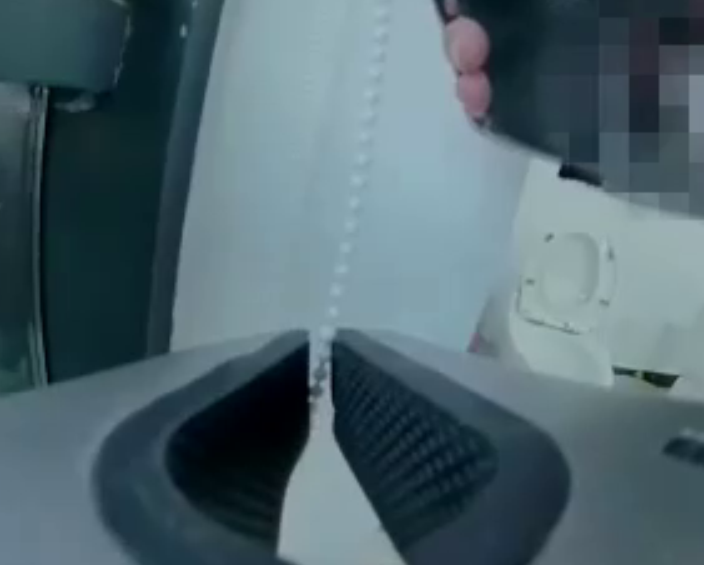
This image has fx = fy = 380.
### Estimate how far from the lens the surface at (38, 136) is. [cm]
23.5 centimeters.

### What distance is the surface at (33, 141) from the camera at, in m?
0.238 meters.

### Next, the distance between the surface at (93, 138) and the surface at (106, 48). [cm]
7.2 centimeters.

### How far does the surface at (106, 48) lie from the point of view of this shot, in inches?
7.2 inches.

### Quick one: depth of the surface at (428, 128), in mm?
217 millimeters.

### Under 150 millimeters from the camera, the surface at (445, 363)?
Yes.

